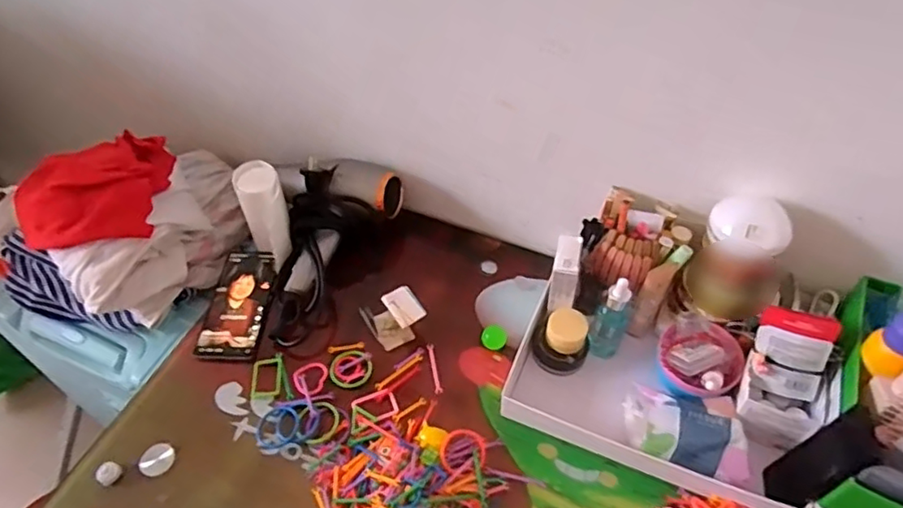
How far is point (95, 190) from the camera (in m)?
0.733
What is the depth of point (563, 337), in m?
0.672
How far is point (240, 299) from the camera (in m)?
0.758
